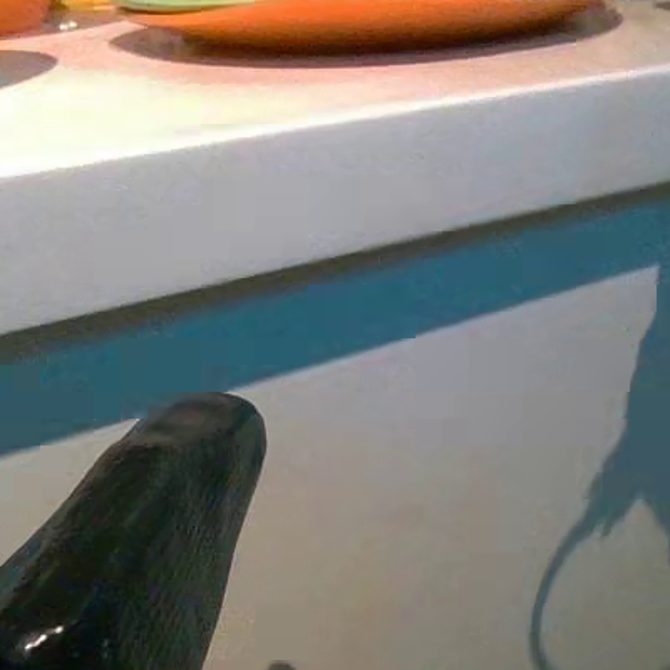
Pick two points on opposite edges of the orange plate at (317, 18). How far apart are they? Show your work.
Actual size ≈ 16.0 cm
Endpoints: (136, 22), (573, 14)
Apparent size = √((573 - 136)² + (22 - 14)²) = 437 px
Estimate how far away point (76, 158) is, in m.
0.146
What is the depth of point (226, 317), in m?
0.198
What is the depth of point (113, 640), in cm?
5.9
